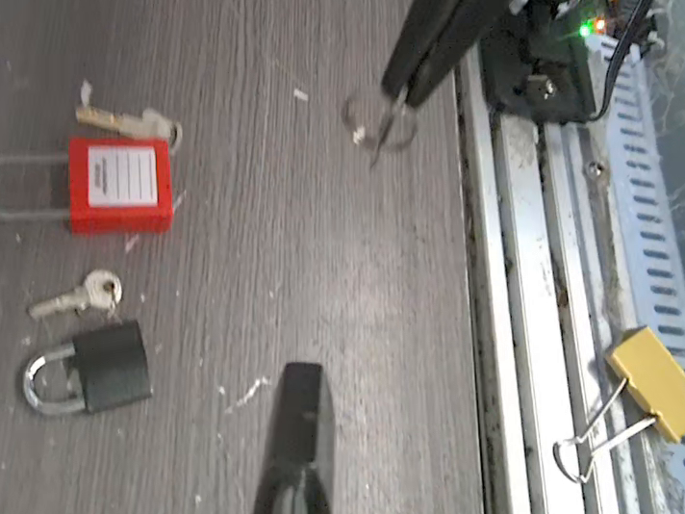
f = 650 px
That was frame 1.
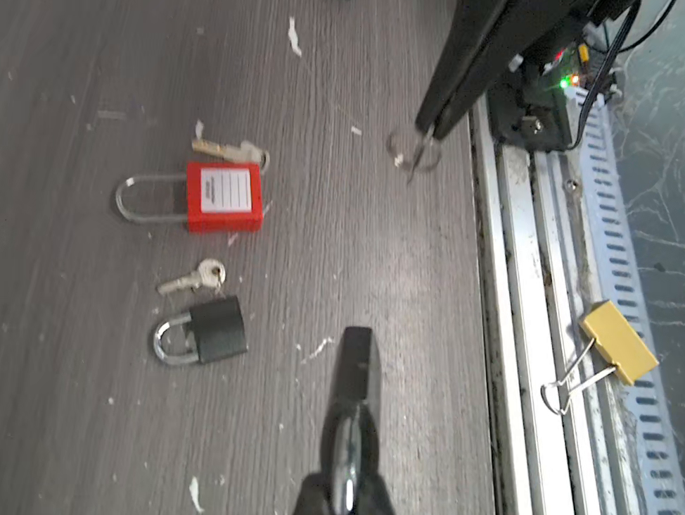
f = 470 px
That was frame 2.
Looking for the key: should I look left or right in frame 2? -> Left.
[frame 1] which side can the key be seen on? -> Left.
